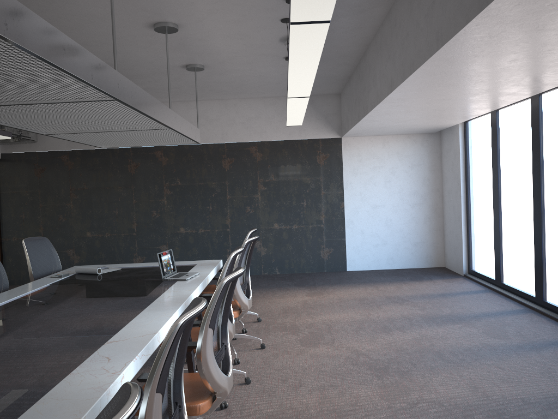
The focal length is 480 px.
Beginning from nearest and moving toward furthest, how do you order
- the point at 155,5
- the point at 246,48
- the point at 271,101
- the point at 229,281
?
the point at 229,281 → the point at 155,5 → the point at 246,48 → the point at 271,101

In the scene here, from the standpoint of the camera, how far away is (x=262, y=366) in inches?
174

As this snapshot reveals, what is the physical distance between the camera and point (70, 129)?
4899 millimetres

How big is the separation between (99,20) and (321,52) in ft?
9.26

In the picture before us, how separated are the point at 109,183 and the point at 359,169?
476 centimetres

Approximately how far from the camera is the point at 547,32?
3.10 m

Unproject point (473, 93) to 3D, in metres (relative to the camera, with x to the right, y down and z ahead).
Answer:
(2.07, -1.23, 5.15)

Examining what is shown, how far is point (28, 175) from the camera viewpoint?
9.22 meters

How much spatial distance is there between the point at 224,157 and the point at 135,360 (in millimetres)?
6838

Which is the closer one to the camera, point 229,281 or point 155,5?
point 229,281

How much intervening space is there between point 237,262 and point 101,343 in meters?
1.85

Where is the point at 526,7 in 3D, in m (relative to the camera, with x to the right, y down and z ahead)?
(1.35, -1.10, 2.64)

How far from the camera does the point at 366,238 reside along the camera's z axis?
30.2 ft

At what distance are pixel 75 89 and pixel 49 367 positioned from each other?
5.61ft

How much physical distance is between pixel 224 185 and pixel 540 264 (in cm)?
548

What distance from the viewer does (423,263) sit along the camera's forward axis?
922 cm

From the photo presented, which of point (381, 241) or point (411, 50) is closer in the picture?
point (411, 50)

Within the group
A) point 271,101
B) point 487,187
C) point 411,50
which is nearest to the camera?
point 411,50

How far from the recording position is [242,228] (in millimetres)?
9224

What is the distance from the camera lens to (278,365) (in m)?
4.45

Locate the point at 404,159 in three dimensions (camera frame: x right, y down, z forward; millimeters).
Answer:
(2364, -953, 9135)

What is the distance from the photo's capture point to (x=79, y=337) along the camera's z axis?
3.02 meters

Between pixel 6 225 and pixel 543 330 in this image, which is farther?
pixel 6 225
